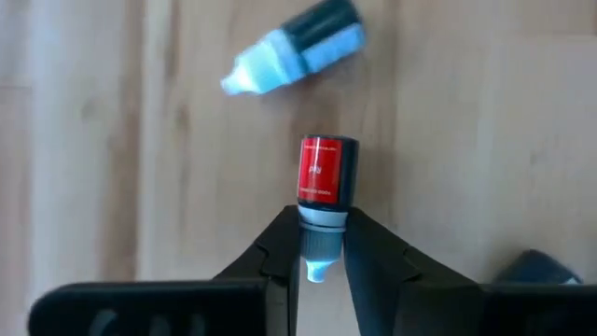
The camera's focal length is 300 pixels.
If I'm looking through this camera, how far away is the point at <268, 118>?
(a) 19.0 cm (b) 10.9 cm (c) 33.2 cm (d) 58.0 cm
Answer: b
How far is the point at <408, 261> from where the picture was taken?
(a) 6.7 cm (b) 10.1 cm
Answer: a
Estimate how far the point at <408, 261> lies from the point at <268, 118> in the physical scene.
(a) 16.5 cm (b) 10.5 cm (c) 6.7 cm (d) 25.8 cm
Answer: c
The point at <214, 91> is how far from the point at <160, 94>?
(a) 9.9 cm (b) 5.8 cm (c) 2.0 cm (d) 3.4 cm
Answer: c
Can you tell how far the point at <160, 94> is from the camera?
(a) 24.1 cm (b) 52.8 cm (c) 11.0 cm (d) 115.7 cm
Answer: c
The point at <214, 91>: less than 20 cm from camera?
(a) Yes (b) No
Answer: a
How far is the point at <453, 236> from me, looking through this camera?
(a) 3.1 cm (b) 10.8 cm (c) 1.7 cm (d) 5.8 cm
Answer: b
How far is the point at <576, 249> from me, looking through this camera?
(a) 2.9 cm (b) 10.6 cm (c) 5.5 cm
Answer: b
